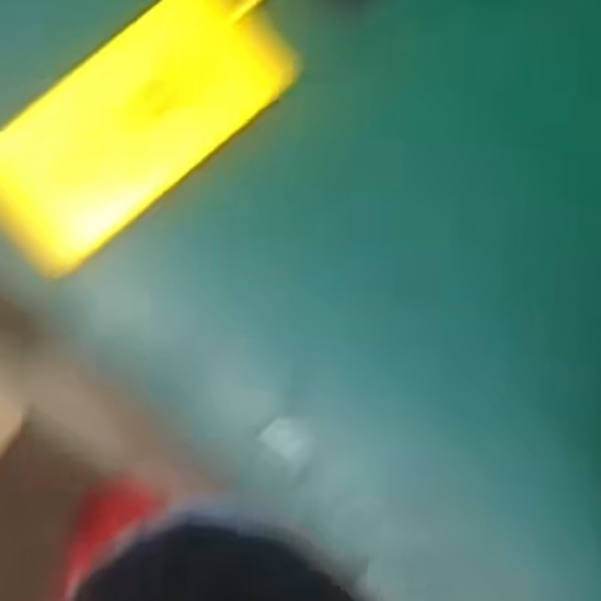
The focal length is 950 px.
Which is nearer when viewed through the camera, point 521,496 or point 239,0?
point 239,0

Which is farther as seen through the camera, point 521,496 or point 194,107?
point 521,496

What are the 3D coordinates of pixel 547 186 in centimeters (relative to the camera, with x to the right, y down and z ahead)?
(14.9, -6.9, 59.0)

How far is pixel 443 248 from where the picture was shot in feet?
2.026

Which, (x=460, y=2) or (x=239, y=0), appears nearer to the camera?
(x=239, y=0)

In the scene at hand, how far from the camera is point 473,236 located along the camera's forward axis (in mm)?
610

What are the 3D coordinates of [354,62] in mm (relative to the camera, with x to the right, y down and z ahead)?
(33, -149, 608)

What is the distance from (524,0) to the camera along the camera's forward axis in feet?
1.872

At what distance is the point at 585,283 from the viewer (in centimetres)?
58.4

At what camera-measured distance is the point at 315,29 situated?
0.606 metres

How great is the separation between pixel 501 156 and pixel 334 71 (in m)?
0.117

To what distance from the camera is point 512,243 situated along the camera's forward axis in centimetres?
60.2

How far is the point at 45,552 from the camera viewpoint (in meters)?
1.219

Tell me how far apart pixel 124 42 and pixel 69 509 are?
2.972 feet

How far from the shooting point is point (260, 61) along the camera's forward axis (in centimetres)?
46.7

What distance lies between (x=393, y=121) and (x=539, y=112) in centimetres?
8.9

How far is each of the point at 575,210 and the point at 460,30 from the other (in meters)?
0.128

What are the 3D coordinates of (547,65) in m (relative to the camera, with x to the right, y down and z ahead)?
(0.144, -0.138, 0.575)

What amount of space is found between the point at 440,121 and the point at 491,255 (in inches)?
3.52

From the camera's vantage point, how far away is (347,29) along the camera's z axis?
0.603 metres

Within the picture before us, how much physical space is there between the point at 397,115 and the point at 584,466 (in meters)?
0.245
